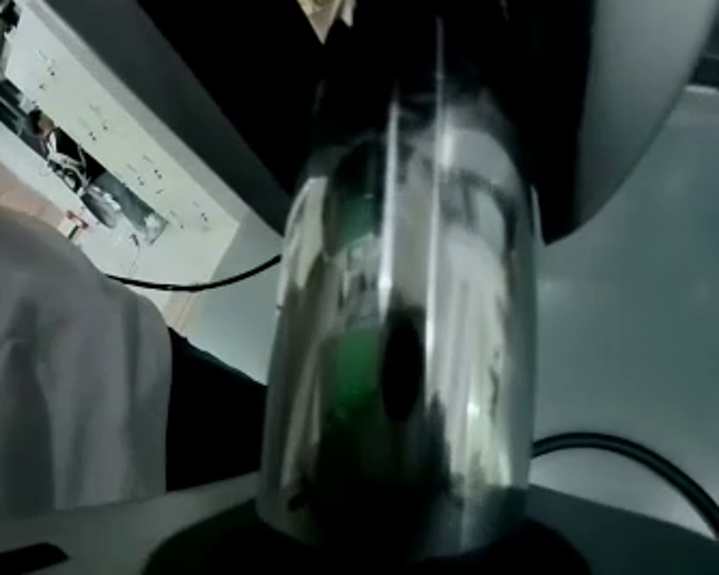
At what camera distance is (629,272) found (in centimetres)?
79.0

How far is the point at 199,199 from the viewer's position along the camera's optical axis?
2021 millimetres

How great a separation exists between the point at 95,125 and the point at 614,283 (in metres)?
2.674

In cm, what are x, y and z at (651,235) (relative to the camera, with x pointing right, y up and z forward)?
(90.7, 17.3, 80.7)

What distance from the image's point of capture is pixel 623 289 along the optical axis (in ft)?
2.548

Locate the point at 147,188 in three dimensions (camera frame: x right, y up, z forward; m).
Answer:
(-1.507, 0.715, 2.073)

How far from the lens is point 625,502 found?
0.528 meters

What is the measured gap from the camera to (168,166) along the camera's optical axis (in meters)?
1.792

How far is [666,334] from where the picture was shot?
2.183 ft

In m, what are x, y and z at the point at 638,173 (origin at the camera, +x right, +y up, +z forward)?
(0.997, 0.426, 0.928)

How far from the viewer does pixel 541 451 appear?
693 mm

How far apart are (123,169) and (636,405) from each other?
113.76 inches

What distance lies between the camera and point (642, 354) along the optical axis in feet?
2.214

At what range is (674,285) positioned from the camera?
71.1 centimetres
